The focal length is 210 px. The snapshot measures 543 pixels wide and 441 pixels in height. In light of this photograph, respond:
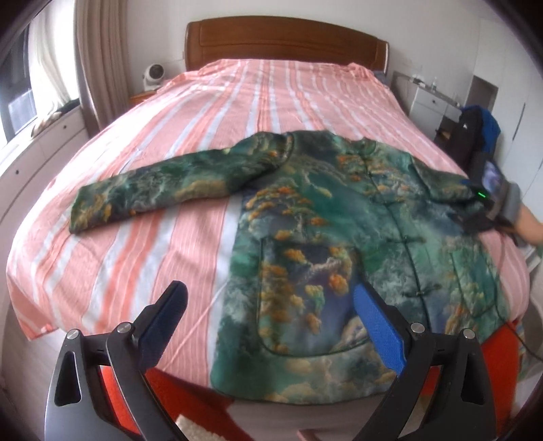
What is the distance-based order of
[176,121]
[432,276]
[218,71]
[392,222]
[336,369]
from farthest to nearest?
[218,71] > [176,121] > [392,222] > [432,276] > [336,369]

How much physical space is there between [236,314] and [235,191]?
0.730 feet

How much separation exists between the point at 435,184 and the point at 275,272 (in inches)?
17.59

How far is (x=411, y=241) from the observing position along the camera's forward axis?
0.969 feet

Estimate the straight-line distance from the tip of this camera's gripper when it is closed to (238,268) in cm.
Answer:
12.6

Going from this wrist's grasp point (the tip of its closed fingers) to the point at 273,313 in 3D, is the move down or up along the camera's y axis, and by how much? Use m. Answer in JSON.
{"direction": "down", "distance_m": 0.063}

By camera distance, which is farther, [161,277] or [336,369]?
[161,277]

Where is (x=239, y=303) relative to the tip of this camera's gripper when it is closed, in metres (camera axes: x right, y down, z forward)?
(-0.032, 0.052, 0.088)

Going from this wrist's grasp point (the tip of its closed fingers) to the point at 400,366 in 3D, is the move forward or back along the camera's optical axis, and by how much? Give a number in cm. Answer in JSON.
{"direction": "back", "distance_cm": 7.8}

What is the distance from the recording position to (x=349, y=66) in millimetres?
1355

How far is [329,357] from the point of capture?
0.623 feet

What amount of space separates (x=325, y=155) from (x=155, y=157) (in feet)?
1.393

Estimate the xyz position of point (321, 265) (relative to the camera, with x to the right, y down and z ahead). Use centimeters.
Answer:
(6.7, 5.1, 25.9)

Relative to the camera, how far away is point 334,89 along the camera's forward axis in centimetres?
119.4

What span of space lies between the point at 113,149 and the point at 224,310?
632 mm

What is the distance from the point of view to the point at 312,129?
0.632 m

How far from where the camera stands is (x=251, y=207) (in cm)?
32.5

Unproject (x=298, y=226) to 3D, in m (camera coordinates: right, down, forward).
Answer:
(0.043, 0.002, 0.297)

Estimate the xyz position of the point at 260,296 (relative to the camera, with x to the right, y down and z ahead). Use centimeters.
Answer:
(-1.0, 8.0, 22.7)

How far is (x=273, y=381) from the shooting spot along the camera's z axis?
17.5 cm

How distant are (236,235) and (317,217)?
0.413ft

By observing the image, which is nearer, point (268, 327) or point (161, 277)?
point (268, 327)

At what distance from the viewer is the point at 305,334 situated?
205 millimetres

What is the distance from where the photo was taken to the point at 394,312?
76mm

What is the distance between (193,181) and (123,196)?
14.4 centimetres

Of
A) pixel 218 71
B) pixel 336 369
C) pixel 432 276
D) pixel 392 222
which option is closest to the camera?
pixel 336 369

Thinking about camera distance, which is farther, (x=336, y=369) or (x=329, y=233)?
(x=329, y=233)
